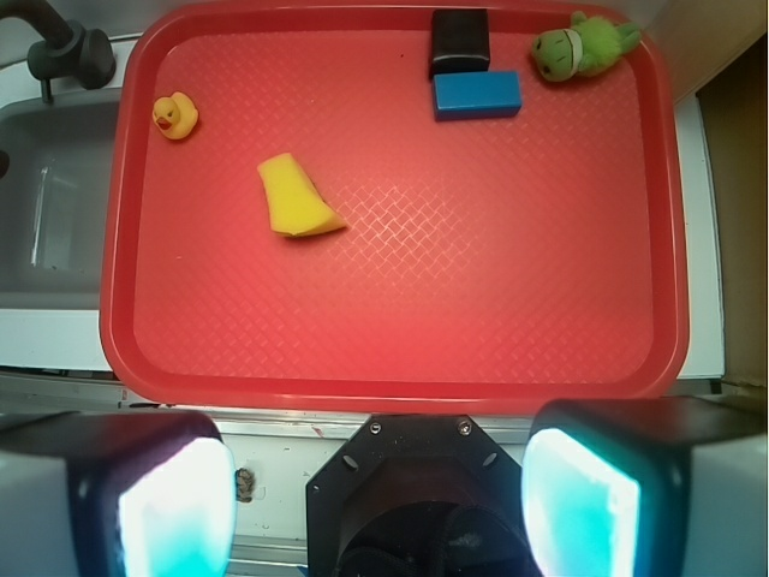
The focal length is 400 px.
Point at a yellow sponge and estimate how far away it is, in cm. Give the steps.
Location: (298, 196)
Edge pixels: (259, 165), (316, 235)
Apparent size = sqrt((316 - 259)^2 + (235 - 165)^2) = 90 px
Physical size ≈ 6.2 cm
Depth = focal length * physical size / apparent size = 400 * 6.2 / 90 = 27.6 cm
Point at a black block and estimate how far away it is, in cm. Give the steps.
Location: (459, 41)
Edge pixels: (431, 43), (488, 43)
Apparent size = 488 - 431 = 57 px
Physical size ≈ 4.0 cm
Depth = focal length * physical size / apparent size = 400 * 4.0 / 57 = 28.1 cm
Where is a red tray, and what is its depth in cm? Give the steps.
Location: (397, 349)
Edge pixels: (109, 207), (681, 207)
Apparent size = 681 - 109 = 572 px
Physical size ≈ 41.4 cm
Depth = focal length * physical size / apparent size = 400 * 41.4 / 572 = 29.0 cm
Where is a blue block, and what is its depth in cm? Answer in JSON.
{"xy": [477, 95], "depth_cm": 27.9}
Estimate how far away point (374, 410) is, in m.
0.266
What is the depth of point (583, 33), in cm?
26.4
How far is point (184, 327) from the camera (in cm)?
28.7
